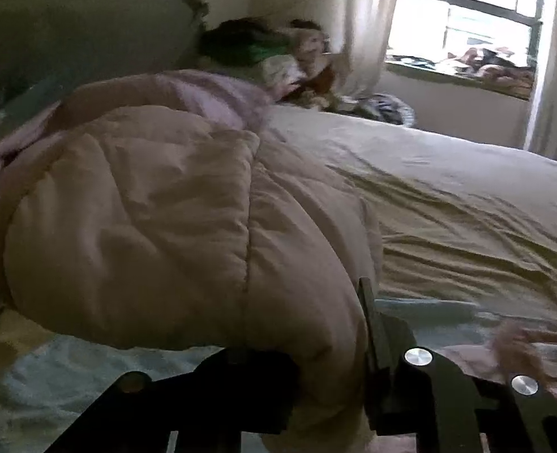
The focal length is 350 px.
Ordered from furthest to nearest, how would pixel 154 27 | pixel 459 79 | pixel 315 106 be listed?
pixel 459 79
pixel 315 106
pixel 154 27

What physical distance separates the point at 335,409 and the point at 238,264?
4.5cm

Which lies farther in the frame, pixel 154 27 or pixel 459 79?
pixel 459 79

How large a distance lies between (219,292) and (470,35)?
3484 millimetres

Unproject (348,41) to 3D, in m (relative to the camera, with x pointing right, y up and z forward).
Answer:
(0.464, 1.300, 2.161)

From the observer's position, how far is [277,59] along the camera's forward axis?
5.639 ft

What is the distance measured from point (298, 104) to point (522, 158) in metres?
1.19

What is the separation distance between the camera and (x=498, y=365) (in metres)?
0.37

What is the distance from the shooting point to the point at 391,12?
2018 mm

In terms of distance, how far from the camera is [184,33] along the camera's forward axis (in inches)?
62.50

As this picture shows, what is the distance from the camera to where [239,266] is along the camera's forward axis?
0.08 metres

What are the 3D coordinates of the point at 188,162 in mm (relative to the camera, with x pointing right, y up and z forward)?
(-29, 20, 107)

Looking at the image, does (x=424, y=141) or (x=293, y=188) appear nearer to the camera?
(x=293, y=188)

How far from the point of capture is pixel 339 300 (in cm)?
8.0

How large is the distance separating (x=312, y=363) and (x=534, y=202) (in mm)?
1105

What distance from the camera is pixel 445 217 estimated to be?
0.77m

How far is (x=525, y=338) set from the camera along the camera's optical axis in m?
0.42
